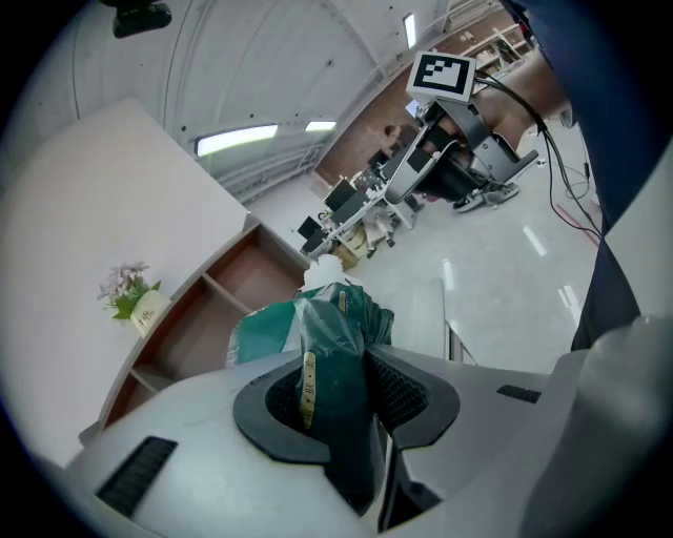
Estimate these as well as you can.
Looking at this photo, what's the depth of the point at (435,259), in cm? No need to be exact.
Around 156cm.
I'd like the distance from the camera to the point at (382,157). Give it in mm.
I'd say 3365mm.
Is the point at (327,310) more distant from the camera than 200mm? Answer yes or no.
No
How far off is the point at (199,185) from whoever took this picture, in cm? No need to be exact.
The depth is 51cm.
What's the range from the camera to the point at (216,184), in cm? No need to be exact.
About 56cm from the camera.
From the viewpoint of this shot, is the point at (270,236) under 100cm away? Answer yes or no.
Yes
